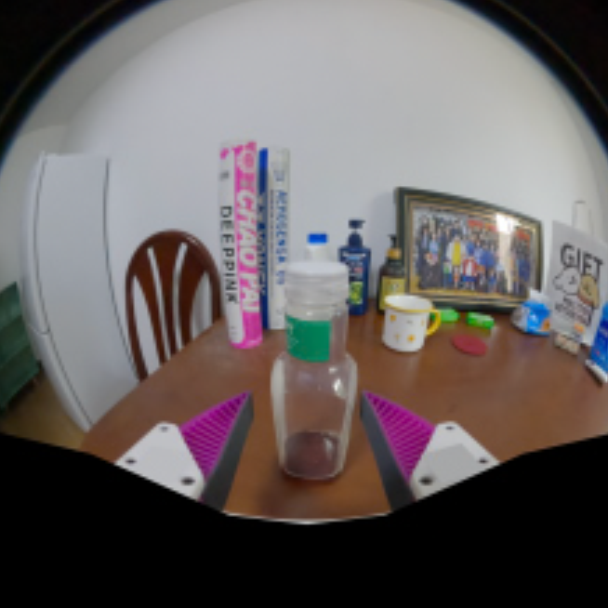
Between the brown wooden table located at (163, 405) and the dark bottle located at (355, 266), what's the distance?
Just about 48.6 centimeters.
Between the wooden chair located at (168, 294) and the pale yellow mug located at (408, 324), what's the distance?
Just about 70.0 centimeters.
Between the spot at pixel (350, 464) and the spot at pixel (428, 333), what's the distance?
Just about 32.5 centimeters.
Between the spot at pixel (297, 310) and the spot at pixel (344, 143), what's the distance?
Just about 69.6 centimeters.
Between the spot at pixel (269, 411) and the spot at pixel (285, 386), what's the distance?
Just about 16.5 centimeters.
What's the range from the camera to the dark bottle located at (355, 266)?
I'd say 56.1 centimeters.
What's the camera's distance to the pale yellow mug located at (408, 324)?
40.6 centimeters.
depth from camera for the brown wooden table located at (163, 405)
The brown wooden table located at (163, 405) sits about 28.0 centimeters away.
